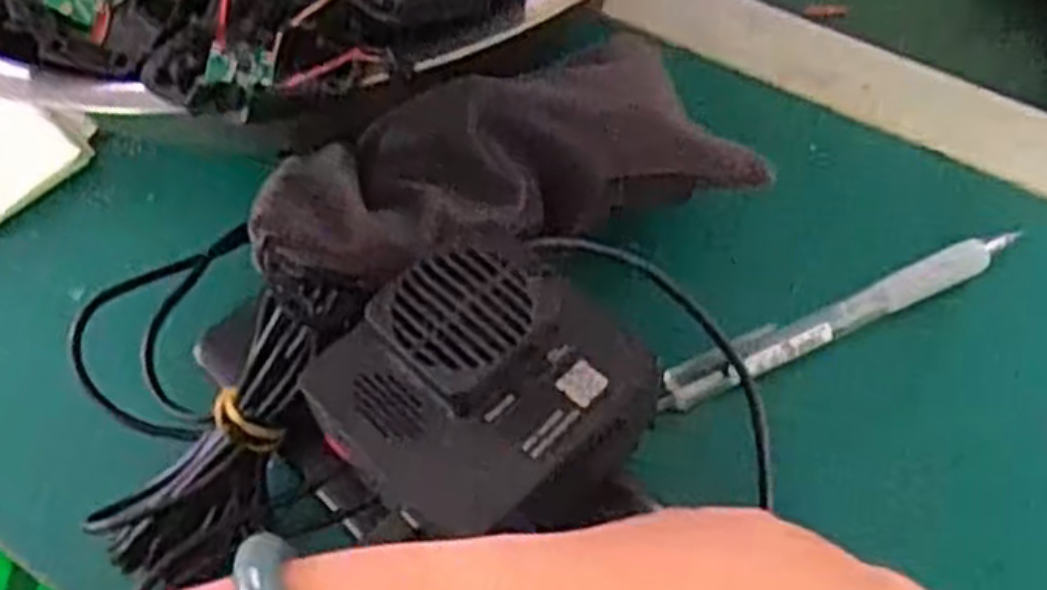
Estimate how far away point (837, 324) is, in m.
0.367
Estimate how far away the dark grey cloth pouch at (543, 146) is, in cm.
34.3
